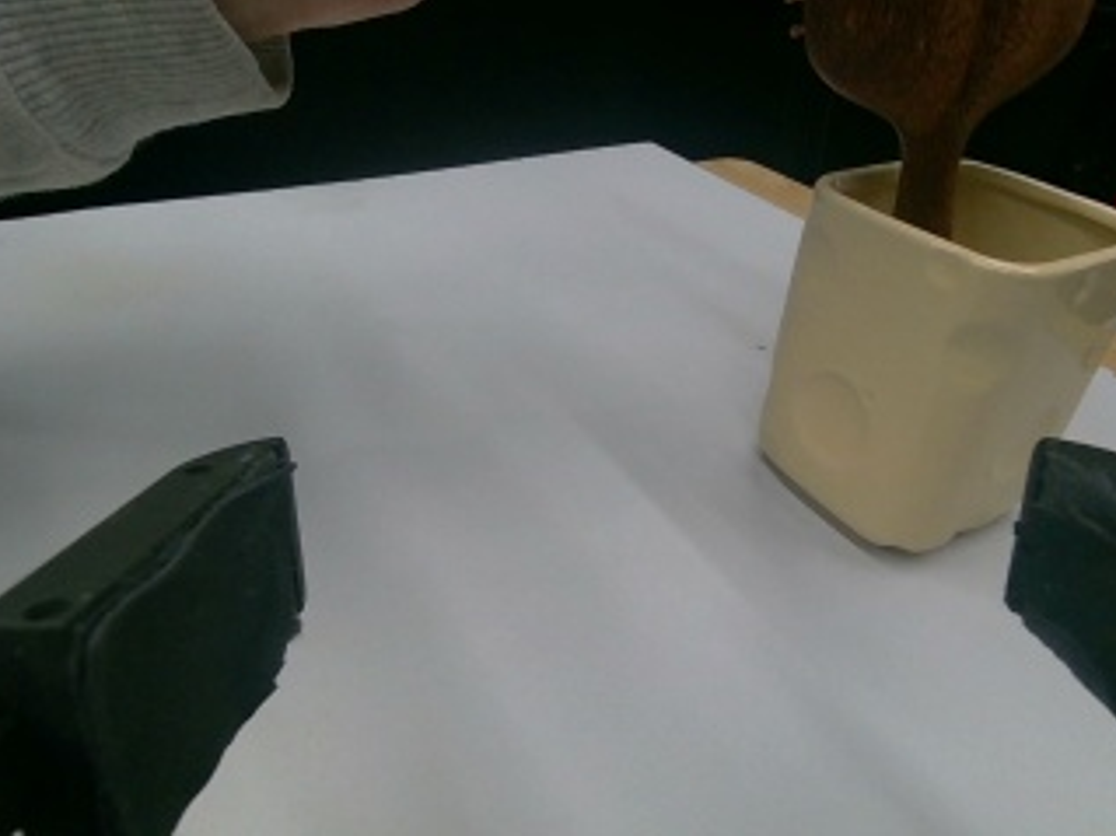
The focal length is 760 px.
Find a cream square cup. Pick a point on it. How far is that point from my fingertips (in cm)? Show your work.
Where the fingertips would meet: at (650, 460), depth ≈ 11.2 cm
Cream square cup: at (942, 337), depth ≈ 21.0 cm
Forward = object depth - fingertip depth = 21.0 - 11.2 = 9.8 cm
Right of the fingertips ≈ 8.9 cm
Down from the fingertips ≈ -2.8 cm
Total distance = √(forward² + right² + down²) = √(9.8² + 8.9² + (-2.8)²) = 13.5 cm
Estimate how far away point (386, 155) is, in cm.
73.9
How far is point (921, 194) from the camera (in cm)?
23.9
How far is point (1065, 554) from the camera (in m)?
0.080
